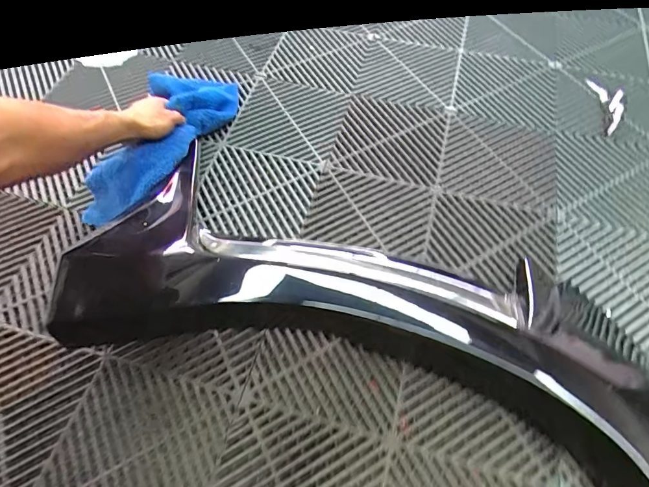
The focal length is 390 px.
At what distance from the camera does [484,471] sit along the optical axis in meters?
0.46

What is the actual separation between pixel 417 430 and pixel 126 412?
1.225 feet

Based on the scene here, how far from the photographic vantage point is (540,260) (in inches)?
23.25

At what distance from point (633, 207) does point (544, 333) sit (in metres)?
0.36

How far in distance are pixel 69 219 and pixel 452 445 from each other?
672 mm

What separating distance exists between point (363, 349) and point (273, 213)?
0.27 meters

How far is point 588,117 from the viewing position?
0.72 metres

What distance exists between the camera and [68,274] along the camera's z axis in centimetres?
49.8

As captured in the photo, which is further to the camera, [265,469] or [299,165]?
[299,165]

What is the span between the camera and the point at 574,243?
604 mm

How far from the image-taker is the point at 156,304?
48.4 centimetres

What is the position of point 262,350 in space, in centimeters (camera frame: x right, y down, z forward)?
(-8.6, 14.9, 54.6)

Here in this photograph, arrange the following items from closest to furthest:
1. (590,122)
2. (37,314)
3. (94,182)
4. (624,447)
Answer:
(624,447) < (37,314) < (94,182) < (590,122)

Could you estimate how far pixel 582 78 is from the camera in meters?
0.79

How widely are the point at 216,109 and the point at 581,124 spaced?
0.70 meters

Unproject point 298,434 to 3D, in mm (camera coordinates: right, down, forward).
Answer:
(-32, 240, 490)

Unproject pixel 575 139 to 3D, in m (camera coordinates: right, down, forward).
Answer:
(0.470, -0.193, 0.709)

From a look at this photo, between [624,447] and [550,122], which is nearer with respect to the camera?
[624,447]

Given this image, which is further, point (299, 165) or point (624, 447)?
point (299, 165)

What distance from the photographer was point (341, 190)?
26.52 inches

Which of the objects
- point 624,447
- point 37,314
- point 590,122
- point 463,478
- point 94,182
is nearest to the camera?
point 624,447

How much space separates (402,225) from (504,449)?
33.8cm

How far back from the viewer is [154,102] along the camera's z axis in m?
0.67
